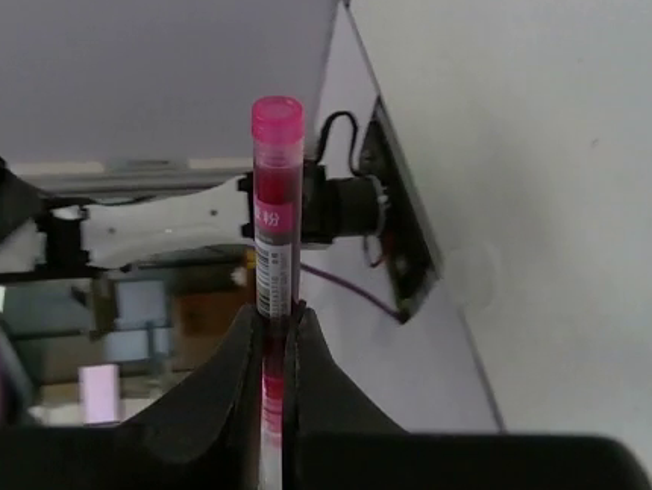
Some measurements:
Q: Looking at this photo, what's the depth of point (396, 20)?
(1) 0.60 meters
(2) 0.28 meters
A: 1
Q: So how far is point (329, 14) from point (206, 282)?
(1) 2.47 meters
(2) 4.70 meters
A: 2
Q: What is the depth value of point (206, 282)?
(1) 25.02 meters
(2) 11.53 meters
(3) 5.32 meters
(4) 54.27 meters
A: 3
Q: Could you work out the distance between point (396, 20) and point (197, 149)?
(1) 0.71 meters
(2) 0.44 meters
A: 2
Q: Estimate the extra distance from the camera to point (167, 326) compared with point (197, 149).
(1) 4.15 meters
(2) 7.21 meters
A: 1
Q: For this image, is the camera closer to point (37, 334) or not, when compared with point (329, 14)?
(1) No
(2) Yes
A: 1
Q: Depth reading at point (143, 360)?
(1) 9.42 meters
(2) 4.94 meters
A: 2
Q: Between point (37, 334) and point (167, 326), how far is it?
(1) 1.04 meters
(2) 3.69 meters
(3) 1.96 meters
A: 1
